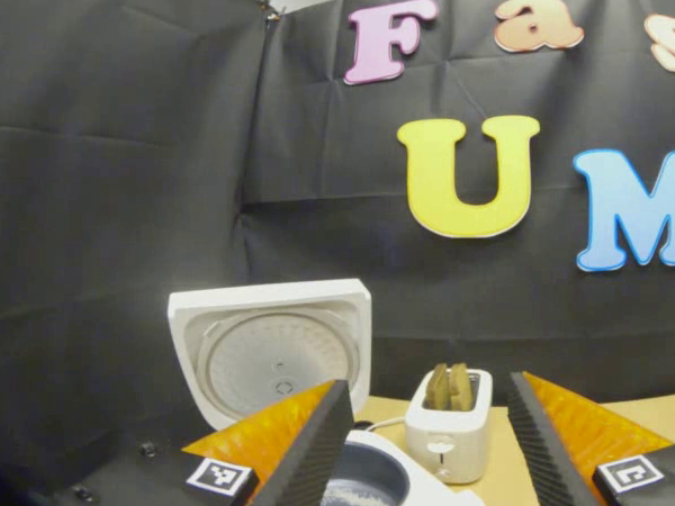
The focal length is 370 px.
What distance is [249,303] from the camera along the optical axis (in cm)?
39.9

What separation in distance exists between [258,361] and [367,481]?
32.8cm

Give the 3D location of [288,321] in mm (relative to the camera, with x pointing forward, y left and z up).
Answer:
(435, 63, -94)

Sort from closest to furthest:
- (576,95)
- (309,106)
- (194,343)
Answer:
(194,343)
(576,95)
(309,106)

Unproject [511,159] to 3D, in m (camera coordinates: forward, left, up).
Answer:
(0.754, -0.407, 0.255)

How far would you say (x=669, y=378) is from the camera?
571 millimetres

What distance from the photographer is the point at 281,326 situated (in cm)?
43.4

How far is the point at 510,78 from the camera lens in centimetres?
74.5

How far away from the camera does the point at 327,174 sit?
1005mm

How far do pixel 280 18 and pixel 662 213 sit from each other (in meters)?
1.436

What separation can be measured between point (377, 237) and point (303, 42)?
2.677 feet

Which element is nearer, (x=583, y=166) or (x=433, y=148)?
(x=583, y=166)

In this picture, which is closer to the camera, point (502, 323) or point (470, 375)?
point (470, 375)

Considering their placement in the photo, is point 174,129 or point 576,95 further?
point 174,129

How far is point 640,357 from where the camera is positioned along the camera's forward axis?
617mm

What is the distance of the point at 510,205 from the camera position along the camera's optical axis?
2.510 ft

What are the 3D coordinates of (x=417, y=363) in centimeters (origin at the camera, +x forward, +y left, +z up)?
(91.4, -20.3, -34.3)

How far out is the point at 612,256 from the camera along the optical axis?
0.643 m

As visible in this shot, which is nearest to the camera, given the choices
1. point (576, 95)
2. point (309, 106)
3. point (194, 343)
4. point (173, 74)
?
point (194, 343)

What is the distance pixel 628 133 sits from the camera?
59.7 centimetres

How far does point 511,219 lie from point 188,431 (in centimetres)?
111.5

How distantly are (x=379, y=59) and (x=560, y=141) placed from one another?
599 mm

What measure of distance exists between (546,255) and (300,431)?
791 millimetres
